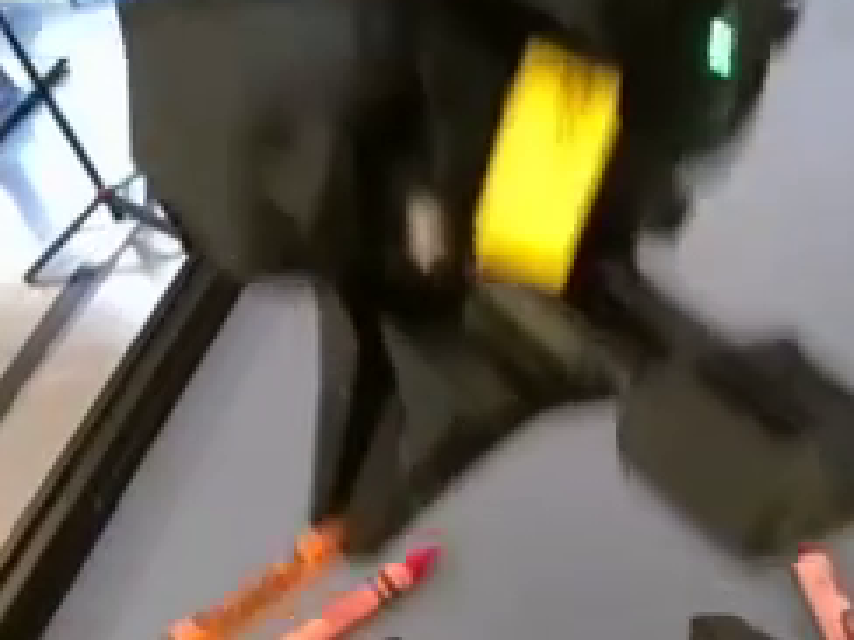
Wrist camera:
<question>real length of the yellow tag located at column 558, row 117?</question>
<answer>35 millimeters, roughly.</answer>
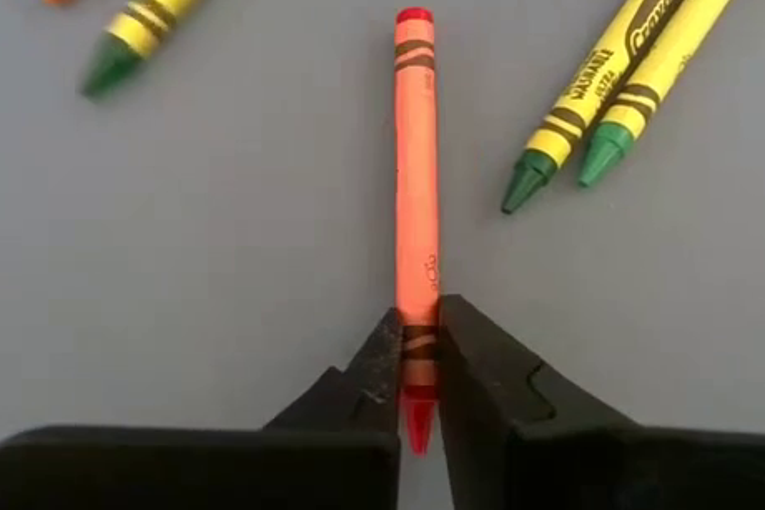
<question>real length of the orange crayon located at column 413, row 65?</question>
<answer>85 millimeters, roughly.</answer>
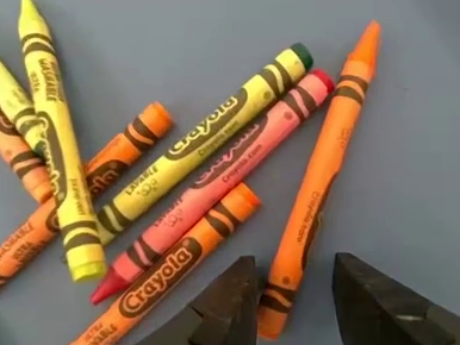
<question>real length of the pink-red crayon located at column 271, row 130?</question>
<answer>91 millimeters, roughly.</answer>
